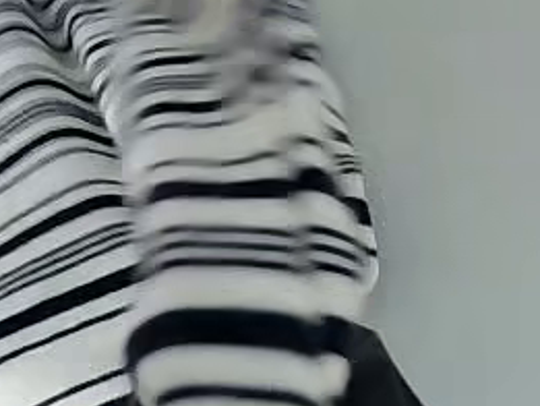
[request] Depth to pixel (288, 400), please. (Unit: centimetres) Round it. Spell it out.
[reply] six centimetres
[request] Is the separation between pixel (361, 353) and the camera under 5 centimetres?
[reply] no
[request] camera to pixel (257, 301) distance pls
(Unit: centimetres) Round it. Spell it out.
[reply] seven centimetres
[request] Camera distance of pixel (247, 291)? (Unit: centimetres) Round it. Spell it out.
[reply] seven centimetres
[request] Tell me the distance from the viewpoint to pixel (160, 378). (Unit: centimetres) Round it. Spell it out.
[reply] six centimetres
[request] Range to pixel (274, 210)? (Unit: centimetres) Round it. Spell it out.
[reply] eight centimetres
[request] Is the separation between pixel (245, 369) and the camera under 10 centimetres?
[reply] yes
